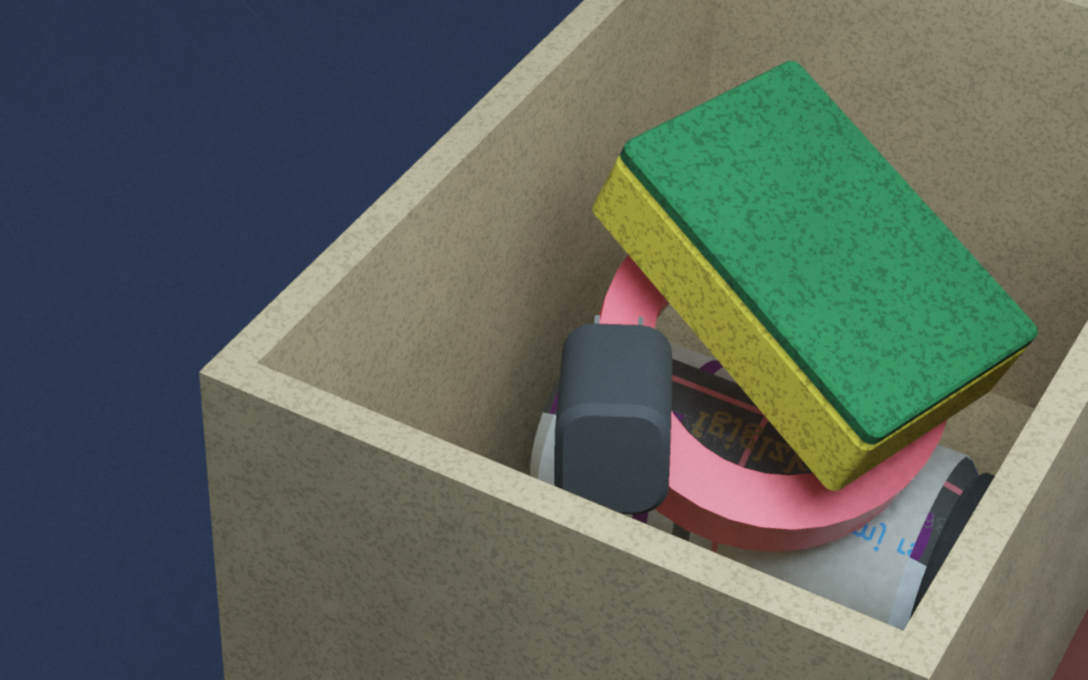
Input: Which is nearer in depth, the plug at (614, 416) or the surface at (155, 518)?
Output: The plug at (614, 416)
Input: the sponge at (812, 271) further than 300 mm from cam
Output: Yes
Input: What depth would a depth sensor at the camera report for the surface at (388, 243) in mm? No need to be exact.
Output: 637 mm
